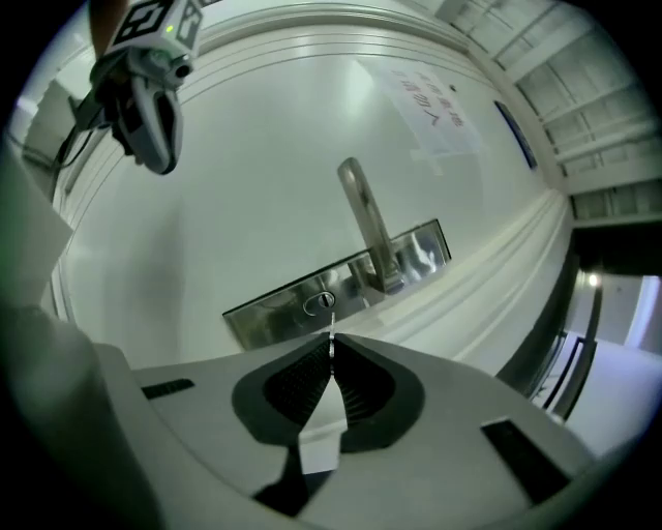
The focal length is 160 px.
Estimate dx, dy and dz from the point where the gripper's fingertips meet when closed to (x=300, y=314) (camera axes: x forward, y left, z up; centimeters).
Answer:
(8.3, 3.3, -1.3)

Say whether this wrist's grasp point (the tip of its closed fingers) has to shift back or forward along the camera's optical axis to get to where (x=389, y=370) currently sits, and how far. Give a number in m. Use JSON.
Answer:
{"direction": "back", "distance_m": 0.047}

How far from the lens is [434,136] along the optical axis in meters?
0.209

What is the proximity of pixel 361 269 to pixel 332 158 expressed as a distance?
0.158m

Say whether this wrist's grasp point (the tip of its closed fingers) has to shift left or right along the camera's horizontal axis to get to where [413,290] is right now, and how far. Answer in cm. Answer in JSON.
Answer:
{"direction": "right", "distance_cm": 12.2}

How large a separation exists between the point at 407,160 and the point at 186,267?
37.0 cm

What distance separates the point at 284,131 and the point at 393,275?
0.247m

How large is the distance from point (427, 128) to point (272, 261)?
13.77 inches

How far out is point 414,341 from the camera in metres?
0.170

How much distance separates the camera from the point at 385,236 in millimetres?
131

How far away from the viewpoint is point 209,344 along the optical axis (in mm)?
184

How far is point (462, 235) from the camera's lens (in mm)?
217

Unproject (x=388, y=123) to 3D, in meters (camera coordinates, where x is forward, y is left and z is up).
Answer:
(0.201, -0.093, 0.229)

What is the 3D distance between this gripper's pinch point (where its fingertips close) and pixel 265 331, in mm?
121

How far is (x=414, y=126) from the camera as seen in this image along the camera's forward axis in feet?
0.674

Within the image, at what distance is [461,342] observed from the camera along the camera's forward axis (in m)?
0.166

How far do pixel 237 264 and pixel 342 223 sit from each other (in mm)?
150

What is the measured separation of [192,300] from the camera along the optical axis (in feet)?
0.595

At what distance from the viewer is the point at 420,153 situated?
8.18 inches

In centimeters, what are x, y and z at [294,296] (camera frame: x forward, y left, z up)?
(19.0, 4.7, -4.4)

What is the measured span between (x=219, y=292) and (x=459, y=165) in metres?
0.452

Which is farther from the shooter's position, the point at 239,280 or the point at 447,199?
the point at 447,199

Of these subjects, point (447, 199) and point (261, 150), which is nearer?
point (261, 150)

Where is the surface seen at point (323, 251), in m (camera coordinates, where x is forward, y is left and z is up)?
(0.198, 0.011, 0.013)
